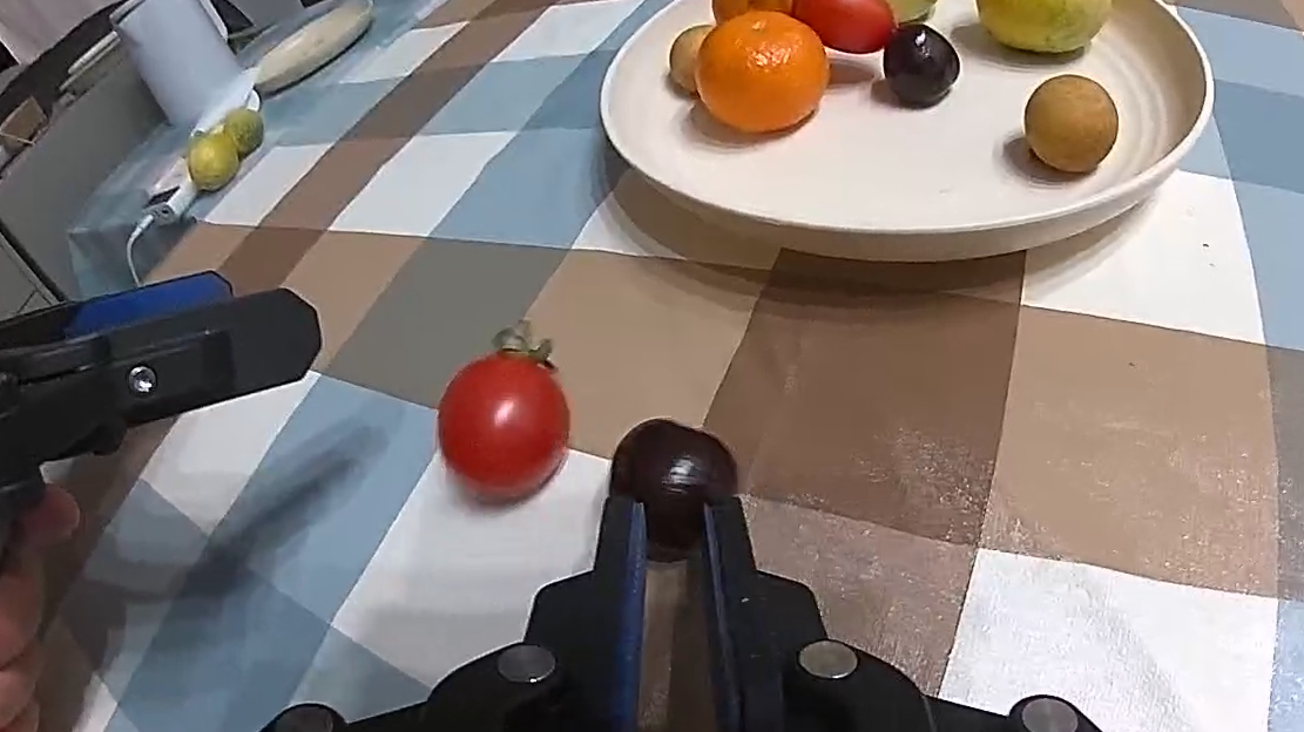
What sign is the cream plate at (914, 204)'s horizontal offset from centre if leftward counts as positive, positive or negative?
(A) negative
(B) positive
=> (A)
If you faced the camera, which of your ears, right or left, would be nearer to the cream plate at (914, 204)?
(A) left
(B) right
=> (A)
